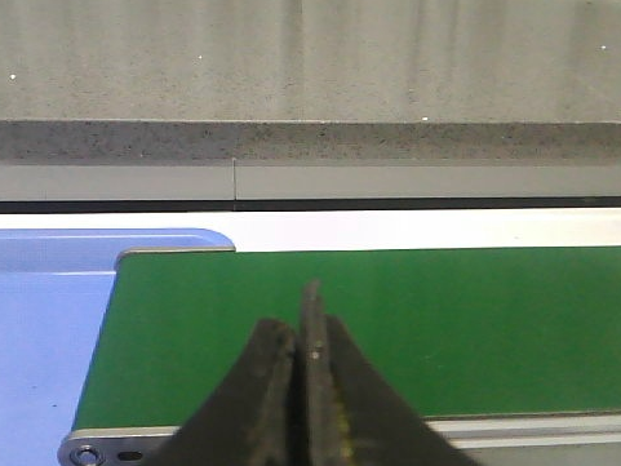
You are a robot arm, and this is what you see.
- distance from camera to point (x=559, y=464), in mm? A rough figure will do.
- Approximately 391 mm.
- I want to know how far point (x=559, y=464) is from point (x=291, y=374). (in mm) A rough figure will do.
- Approximately 354 mm.
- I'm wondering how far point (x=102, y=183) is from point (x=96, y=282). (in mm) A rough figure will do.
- Approximately 121 mm.
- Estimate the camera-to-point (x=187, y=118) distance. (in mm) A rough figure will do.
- Approximately 555 mm.
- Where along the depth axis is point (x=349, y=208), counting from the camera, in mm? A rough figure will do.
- Approximately 625 mm.
